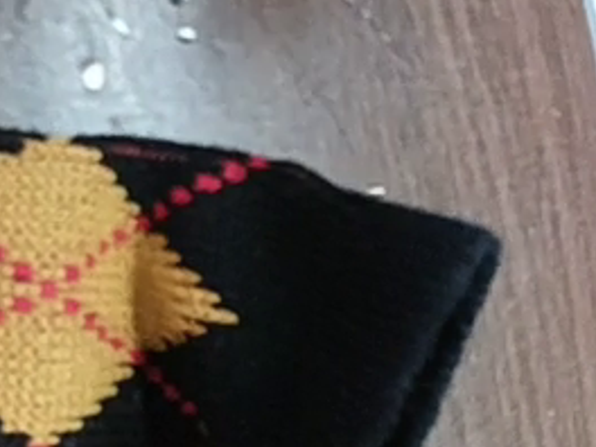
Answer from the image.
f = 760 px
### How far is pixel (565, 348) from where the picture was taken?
approx. 14.9 centimeters

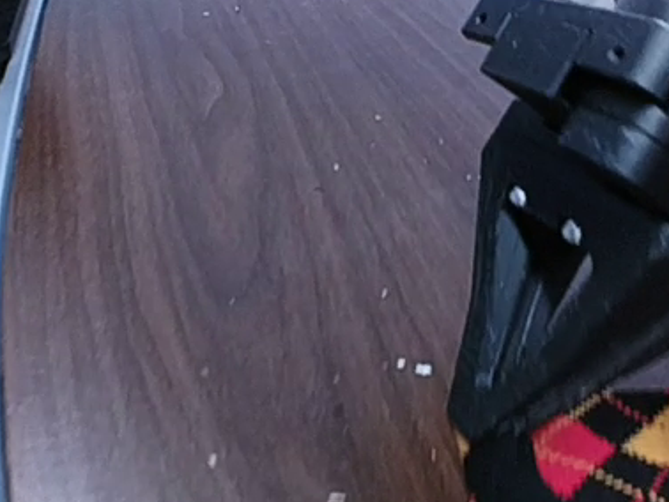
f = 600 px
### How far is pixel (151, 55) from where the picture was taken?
approx. 30.0 centimeters

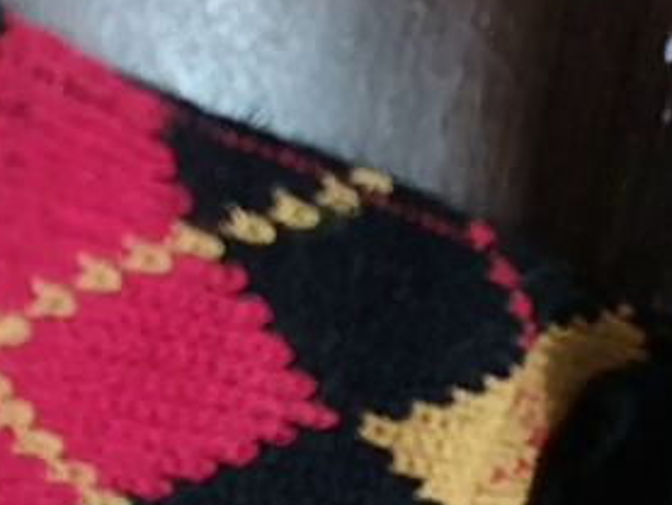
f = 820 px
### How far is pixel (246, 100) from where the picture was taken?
approx. 5.5 centimeters

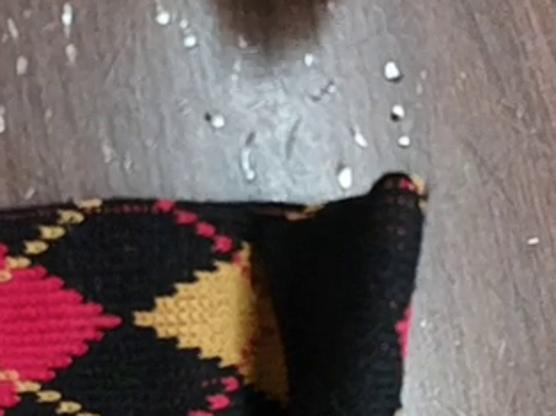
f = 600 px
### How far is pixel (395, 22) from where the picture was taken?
approx. 11.5 centimeters

